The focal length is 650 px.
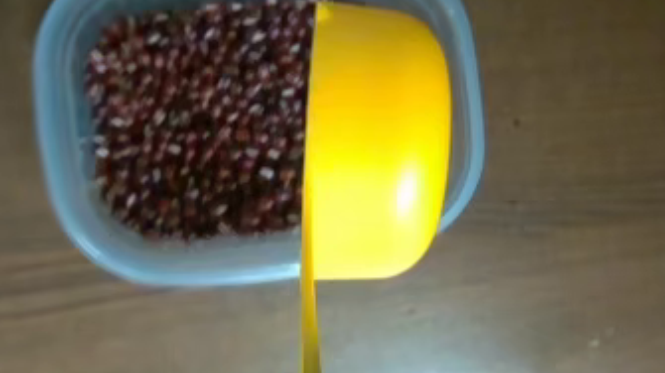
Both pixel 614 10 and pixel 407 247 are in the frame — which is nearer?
pixel 407 247

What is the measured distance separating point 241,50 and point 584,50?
20.1 centimetres

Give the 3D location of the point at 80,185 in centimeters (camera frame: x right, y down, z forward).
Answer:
(-8.6, 0.0, 21.8)

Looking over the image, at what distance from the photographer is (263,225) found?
25.3 centimetres

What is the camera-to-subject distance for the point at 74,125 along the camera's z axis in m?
0.218

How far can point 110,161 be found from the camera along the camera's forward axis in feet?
0.811

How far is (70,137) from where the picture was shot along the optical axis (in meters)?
0.217

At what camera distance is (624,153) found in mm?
359

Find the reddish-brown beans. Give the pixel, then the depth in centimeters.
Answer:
(195, 118), 25.7 centimeters

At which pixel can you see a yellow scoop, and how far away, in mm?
(376, 135), 124 mm

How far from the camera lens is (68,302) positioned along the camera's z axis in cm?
28.3

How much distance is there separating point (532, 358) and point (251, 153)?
196 mm

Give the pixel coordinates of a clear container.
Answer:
[66, 18]

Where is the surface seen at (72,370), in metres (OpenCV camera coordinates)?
(-0.115, 0.081, 0.284)

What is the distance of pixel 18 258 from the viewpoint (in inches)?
10.90

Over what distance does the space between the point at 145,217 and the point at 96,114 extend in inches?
1.74

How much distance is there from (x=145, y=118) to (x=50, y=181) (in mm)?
52

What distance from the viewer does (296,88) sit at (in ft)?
0.841

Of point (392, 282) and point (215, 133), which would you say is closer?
point (215, 133)

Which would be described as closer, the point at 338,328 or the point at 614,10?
the point at 338,328
